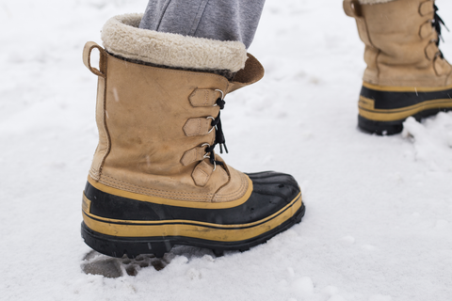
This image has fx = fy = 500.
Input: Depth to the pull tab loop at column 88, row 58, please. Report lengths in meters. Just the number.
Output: 0.647
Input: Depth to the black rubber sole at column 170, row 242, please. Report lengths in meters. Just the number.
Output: 0.724
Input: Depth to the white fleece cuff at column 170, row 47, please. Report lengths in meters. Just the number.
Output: 0.629
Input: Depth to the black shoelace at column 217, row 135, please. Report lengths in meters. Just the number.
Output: 0.769
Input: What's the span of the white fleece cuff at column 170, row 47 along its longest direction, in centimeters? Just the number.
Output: 18.2
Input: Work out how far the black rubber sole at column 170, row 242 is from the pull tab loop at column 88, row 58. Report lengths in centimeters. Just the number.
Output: 27.9
